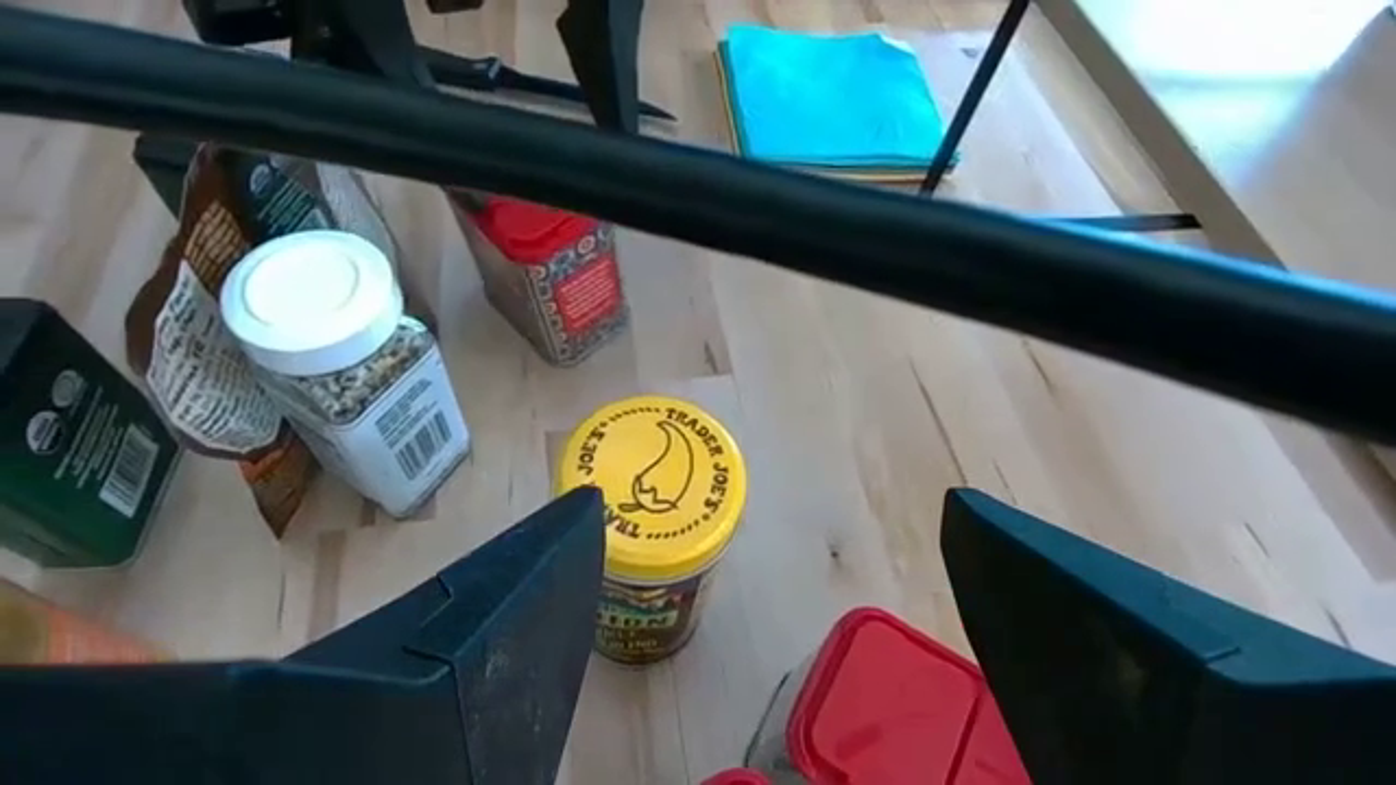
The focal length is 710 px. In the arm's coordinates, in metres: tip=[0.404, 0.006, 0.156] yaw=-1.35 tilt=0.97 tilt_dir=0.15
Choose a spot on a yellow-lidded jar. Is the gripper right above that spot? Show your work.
Yellow-lidded jar: at (651, 491)
Where the gripper would land: (686, 718)
Gap right in the image ≈ -0.019 m
Gap up in the image ≈ 0.033 m
Image right, in the arm's axes = (cos(yaw), sin(yaw)) = (cos(-1.35), sin(-1.35)) = (0.219, -0.976)
Image up, in the arm's axes = (-sin(yaw), cos(yaw)) = (0.976, 0.219)
Move = gap right × image right + gap up × image up = -0.019 × (0.219, -0.976) + 0.033 × (0.976, 0.219) = (0.028, 0.026) m
Goal = tip + move = (0.404, 0.006) + (0.028, 0.026) = (0.432, 0.032) m
Distance to move = √(0.028² + 0.026²) = 0.038 m
Lined up (within 0.02 m)? 0.038 ≥ 0.02, so no
